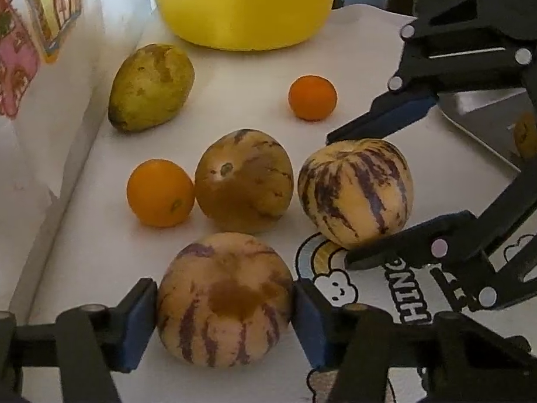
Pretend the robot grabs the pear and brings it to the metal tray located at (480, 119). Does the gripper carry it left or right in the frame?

right

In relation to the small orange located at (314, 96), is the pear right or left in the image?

left

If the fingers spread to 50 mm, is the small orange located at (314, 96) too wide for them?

no

